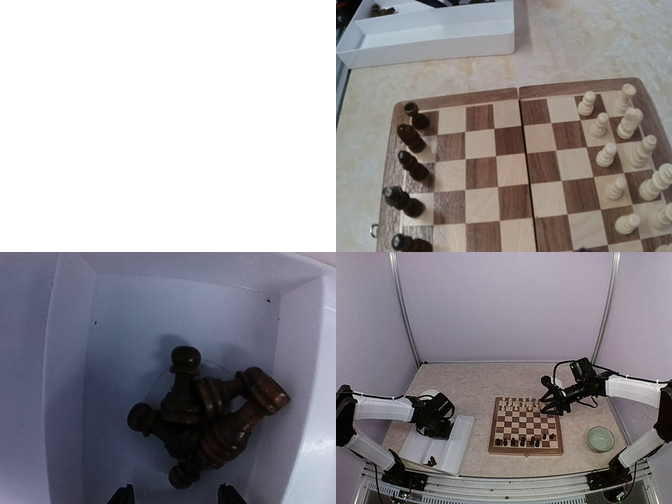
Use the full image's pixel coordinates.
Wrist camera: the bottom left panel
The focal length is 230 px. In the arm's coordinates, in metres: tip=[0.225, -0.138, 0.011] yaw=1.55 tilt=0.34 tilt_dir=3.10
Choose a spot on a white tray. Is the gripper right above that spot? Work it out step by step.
White tray: at (73, 355)
Going straight down, the gripper lands at: (176, 490)
Error right in the image ≈ -0.038 m
Error up in the image ≈ 0.062 m
Image right, in the arm's axes = (cos(yaw), sin(yaw)) = (cos(1.55), sin(1.55)) = (0.021, 1.000)
Image up, in the arm's axes = (-sin(yaw), cos(yaw)) = (-1.000, 0.021)
Move = error right × image right + error up × image up = -0.038 × (0.021, 1.000) + 0.062 × (-1.000, 0.021) = (-0.063, -0.037) m
New position = tip + move = (0.225, -0.138) + (-0.063, -0.037) = (0.162, -0.175) m
Length of the move = √((-0.063)² + (-0.037)²) = 0.073 m
Lined up (within 0.02 m)? 0.073 ≥ 0.02, so no
